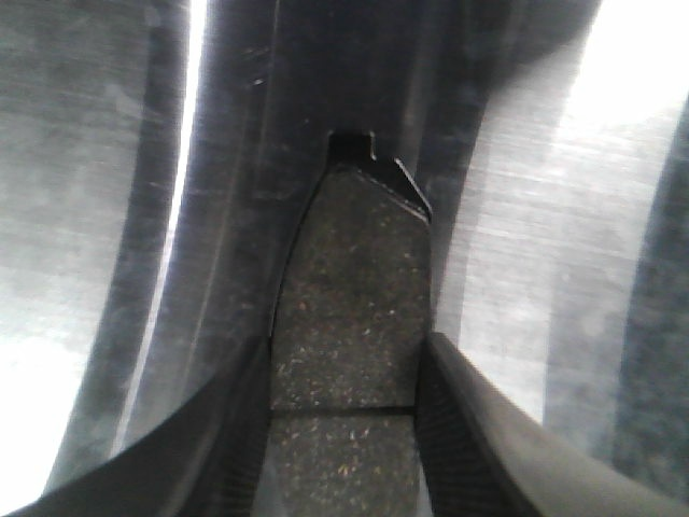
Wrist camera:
[INFO] depth of the spot at pixel (275, 138) (centimetres): 18
[INFO] the spot at pixel (595, 72) distance to camera (centimetres): 17
[INFO] the steel table @ (97, 214) depth value (centimetres): 18
[INFO] measured depth of the spot at pixel (603, 153) (centimetres): 18
[INFO] camera range to the spot at pixel (157, 351) (centimetres): 18
[INFO] the spot at pixel (115, 145) distance from viewpoint (centimetres): 17
